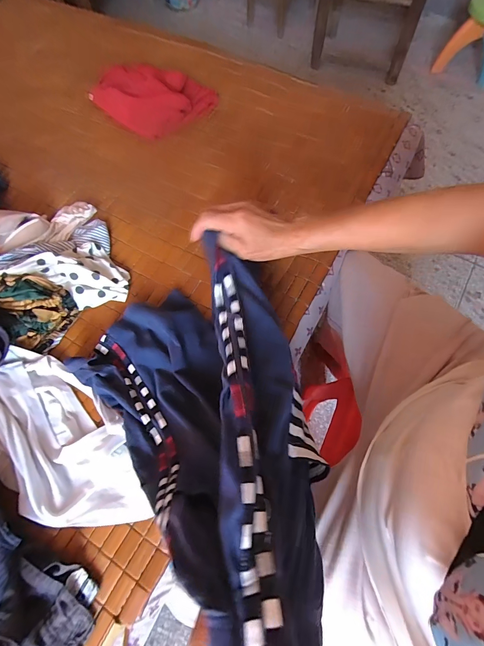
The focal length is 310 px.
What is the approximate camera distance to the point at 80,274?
0.54 m

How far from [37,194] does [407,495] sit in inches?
31.90

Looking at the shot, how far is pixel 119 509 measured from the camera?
1.394ft

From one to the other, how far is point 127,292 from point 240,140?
0.43 m

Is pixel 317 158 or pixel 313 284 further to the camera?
pixel 317 158

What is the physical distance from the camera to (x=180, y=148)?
68.7 cm

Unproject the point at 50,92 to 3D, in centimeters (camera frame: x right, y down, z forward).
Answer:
(-47.7, -57.5, 78.3)

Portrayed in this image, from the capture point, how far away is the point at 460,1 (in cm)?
137.7

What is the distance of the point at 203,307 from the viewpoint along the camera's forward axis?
554mm

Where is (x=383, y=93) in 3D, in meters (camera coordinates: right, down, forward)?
(0.613, -0.993, 1.361)

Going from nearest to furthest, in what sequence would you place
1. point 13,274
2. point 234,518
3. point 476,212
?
point 234,518, point 476,212, point 13,274

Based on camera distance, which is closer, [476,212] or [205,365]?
[476,212]

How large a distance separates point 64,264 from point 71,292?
4.8cm

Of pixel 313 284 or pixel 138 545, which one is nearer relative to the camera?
pixel 138 545

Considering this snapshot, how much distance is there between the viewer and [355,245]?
36.3 centimetres

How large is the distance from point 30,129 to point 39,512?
0.81 m

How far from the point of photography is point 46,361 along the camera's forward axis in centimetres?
50.1

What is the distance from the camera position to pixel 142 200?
2.125ft

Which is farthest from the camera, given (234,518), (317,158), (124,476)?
(317,158)

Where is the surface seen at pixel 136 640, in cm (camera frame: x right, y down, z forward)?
(-13.0, 39.0, 38.7)

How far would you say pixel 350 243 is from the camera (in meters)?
0.36

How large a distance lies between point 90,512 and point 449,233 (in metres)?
0.55

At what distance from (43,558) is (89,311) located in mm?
356
